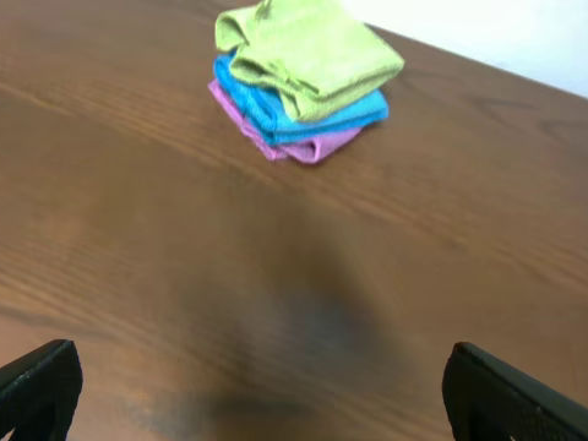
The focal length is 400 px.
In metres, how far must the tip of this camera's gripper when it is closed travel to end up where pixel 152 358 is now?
0.20

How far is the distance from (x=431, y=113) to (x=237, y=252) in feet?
1.04

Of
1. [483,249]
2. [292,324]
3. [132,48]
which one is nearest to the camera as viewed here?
[292,324]

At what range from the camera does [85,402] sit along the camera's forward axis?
24.4 cm

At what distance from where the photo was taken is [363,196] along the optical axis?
15.68 inches

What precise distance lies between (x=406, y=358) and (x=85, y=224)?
27.6 centimetres

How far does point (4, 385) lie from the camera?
0.212 feet

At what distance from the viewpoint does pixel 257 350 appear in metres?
0.29

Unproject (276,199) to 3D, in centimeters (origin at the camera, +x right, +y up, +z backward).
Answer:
(-1.7, 2.0, -37.0)

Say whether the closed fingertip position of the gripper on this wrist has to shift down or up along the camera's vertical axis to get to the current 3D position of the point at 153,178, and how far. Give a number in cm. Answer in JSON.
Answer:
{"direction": "up", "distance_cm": 7.2}

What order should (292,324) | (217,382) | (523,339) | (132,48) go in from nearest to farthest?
(217,382)
(292,324)
(523,339)
(132,48)

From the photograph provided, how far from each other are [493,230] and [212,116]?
0.31 m

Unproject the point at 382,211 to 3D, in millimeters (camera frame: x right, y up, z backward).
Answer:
(85, 9, -393)

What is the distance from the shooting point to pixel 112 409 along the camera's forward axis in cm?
24.6

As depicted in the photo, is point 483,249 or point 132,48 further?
point 132,48

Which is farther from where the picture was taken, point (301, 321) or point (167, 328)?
point (301, 321)

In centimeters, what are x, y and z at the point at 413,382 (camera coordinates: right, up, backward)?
(8.9, -12.2, -30.8)

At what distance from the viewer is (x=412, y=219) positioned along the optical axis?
0.40 meters

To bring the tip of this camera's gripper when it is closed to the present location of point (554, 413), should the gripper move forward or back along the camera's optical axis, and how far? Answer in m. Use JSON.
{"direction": "back", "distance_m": 0.029}

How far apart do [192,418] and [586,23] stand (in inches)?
26.68

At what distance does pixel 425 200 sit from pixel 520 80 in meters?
0.32

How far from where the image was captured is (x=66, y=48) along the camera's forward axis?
1.359 ft

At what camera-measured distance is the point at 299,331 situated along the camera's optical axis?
1.006 feet

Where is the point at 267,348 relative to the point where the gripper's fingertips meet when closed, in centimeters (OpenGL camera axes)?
(-1.0, -6.1, -19.9)

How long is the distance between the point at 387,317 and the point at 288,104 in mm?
197

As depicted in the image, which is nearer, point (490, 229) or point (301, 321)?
point (301, 321)

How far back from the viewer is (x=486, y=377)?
0.08m
